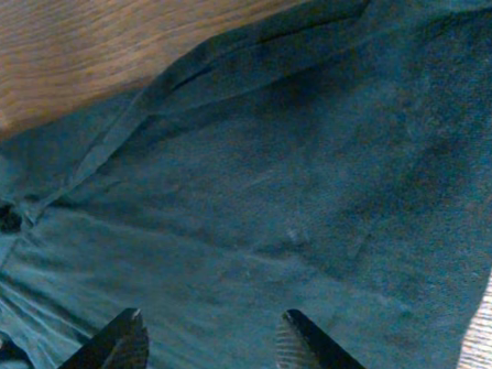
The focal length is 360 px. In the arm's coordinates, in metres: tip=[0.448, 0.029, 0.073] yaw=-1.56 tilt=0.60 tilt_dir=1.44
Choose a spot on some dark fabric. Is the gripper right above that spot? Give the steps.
Dark fabric: at (297, 181)
Going straight down, the gripper lands at: (312, 225)
Gap right in the image ≈ -0.009 m
Gap up in the image ≈ 0.018 m
Image right, in the arm's axes = (cos(yaw), sin(yaw)) = (cos(-1.56), sin(-1.56)) = (0.011, -1.000)
Image up, in the arm's axes = (-sin(yaw), cos(yaw)) = (1.000, 0.011)
Move = gap right · image right + gap up · image up = -0.009 · (0.011, -1.000) + 0.018 · (1.000, 0.011) = (0.018, 0.009) m
Target = tip + move = (0.448, 0.029) + (0.018, 0.009) = (0.466, 0.038) m
Distance to move = √(0.018² + 0.009²) = 0.02012 m
Lined up (within 0.02 m)? 0.02012 ≥ 0.02, so no
